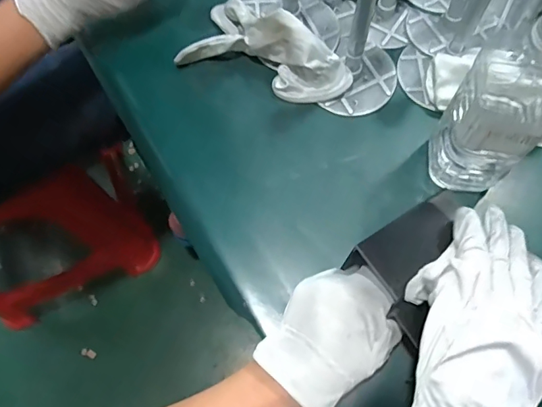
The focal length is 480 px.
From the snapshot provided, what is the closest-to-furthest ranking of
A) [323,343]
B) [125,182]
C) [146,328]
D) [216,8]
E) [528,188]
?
[323,343] < [528,188] < [216,8] < [125,182] < [146,328]

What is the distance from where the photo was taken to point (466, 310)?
0.322 metres

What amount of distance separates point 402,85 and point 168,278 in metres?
0.858

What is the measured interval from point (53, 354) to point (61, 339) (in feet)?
0.138

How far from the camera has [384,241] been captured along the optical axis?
387 millimetres

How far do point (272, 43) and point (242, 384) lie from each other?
319 millimetres

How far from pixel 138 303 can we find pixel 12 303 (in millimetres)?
281

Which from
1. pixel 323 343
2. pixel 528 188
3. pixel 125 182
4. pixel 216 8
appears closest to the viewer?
pixel 323 343

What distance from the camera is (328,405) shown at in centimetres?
35.3

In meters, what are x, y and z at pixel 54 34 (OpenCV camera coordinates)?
(-0.218, -0.171, 0.484)

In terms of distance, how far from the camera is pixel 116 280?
1.175 meters

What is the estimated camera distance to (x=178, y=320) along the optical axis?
1207mm

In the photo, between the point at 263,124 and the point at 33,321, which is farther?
the point at 33,321

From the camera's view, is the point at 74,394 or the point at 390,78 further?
the point at 74,394

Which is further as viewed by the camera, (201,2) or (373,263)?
(201,2)

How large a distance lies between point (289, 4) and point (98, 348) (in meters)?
1.020

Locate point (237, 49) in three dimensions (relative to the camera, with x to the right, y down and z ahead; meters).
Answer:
(-0.035, -0.162, 0.503)

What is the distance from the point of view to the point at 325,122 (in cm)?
48.8

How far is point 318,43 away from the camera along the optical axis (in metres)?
0.460

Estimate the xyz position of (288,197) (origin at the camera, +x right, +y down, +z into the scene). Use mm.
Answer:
(17, -5, 462)

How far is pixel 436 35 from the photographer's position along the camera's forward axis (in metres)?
0.512

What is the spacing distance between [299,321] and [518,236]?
182mm

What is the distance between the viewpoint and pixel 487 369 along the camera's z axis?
0.306 m
